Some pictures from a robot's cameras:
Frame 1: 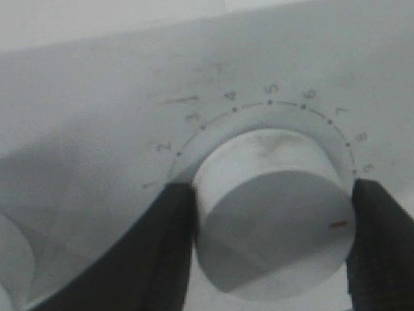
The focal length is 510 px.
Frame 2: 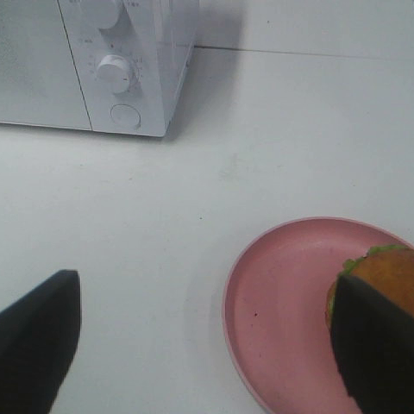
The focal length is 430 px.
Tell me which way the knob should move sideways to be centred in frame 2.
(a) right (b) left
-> (a) right
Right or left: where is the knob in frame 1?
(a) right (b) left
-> (a) right
